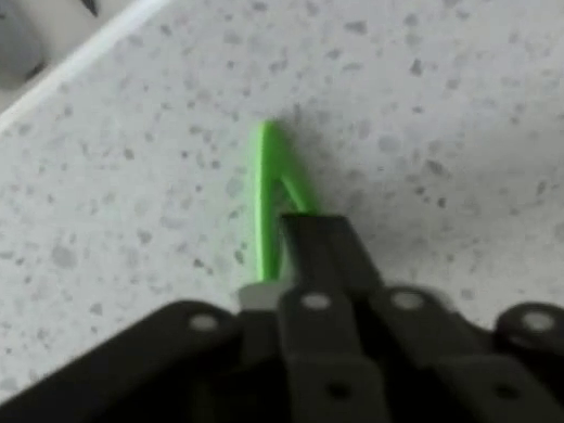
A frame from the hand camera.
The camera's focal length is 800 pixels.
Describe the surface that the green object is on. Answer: A pale grey speckled countertop
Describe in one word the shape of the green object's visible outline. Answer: Triangular
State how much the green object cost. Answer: Can't tell from the photo
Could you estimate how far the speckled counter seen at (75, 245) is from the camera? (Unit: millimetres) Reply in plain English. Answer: Depth: 174mm.
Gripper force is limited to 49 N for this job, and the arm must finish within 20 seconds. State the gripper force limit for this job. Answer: The gripper force limit is 49 N.
